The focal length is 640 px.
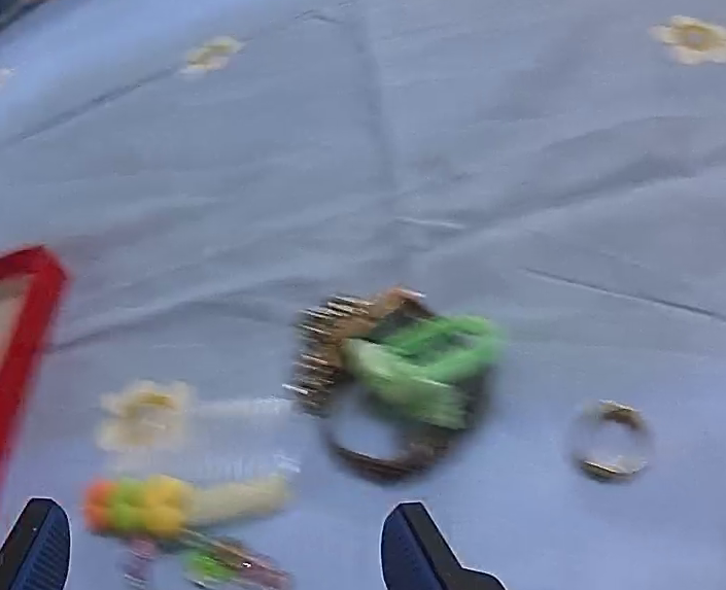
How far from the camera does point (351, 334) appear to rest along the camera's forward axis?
22.5 centimetres

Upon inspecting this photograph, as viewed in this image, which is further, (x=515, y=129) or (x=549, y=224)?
(x=515, y=129)

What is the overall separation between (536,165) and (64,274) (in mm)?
256

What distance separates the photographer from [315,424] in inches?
8.81

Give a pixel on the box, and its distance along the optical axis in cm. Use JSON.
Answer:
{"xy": [20, 361], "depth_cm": 27.8}

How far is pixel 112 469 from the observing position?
0.772ft

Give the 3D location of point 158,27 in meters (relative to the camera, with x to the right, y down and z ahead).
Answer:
(-0.174, -0.248, 0.521)

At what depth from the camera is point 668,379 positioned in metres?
0.192

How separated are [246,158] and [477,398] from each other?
0.202m

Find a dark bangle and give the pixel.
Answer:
(389, 466)

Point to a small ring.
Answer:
(611,439)

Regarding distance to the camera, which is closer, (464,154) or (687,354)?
(687,354)

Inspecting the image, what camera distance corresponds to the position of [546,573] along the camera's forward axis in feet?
0.542

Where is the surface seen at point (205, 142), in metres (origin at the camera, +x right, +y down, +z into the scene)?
(-0.092, -0.093, 0.368)

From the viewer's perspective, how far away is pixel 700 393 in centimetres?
18.5

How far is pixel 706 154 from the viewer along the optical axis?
246 mm

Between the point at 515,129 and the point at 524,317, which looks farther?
the point at 515,129

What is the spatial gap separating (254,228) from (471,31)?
18.0 cm

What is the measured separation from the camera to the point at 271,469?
0.216 metres

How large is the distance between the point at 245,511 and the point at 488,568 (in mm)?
85
